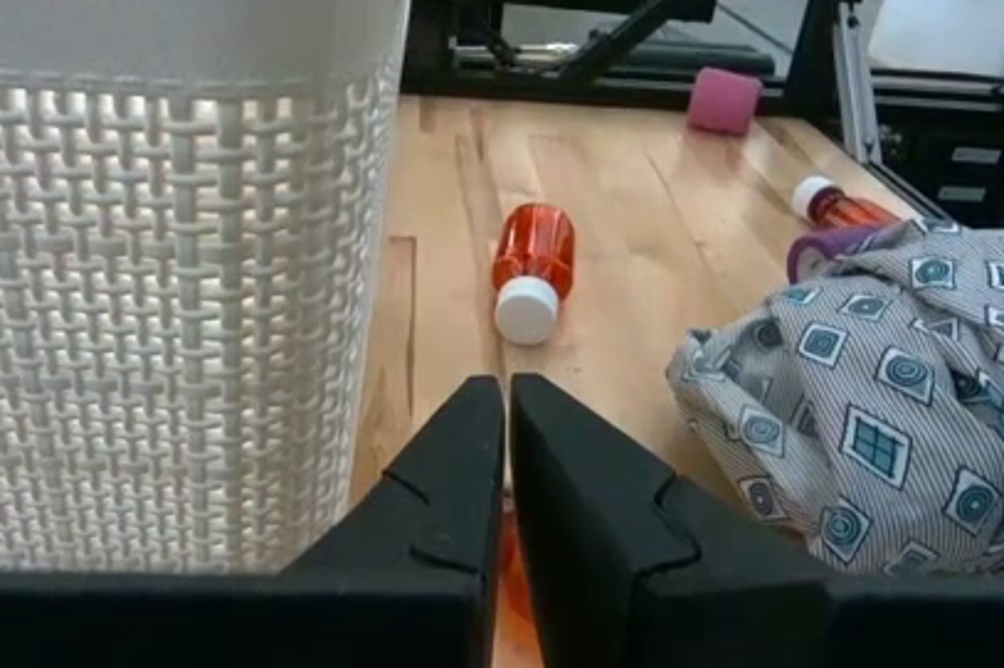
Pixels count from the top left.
Carrying the grey cloth at (953,412) to the white cap at (524,301) means a horizontal move to the left in the frame.
The white basket at (20,25), as compared with the white cap at (524,301), is found further to the left in the image.
With the grey cloth at (953,412) as the reference, the red bottle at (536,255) lies to the left in the picture.
With the grey cloth at (953,412) as reference, camera depth of the white cap at (524,301): farther.
toward the red bottle, the camera-relative depth direction for the white basket at (20,25): farther
